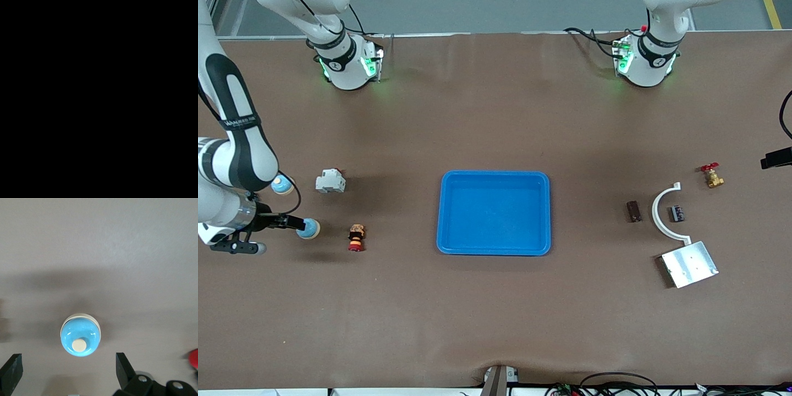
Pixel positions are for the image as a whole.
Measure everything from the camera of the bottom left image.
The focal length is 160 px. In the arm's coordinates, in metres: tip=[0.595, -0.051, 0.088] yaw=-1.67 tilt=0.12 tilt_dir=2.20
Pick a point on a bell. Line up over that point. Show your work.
Bell: pixel (80, 336)
Spot straight below the gripper: (74, 332)
Gap right in the picture ~ 0.008 m
Gap up in the picture ~ -0.005 m
Picture right, in the arm's axes = (cos(yaw), sin(yaw)) = (cos(-1.67), sin(-1.67)) = (-0.099, -0.995)
Picture up, in the arm's axes = (-sin(yaw), cos(yaw)) = (0.995, -0.099)
Move = gap right * picture right + gap up * picture up = 0.008 * (-0.099, -0.995) + (-0.005) * (0.995, -0.099) = (-0.006, -0.007) m
New position = tip + move = (0.595, -0.051) + (-0.006, -0.007) = (0.589, -0.058) m
Distance to move = sqrt((-0.006)**2 + (-0.007)**2) = 0.009 m
Lined up already (within 0.02 m)? 0.009 < 0.02, so yes
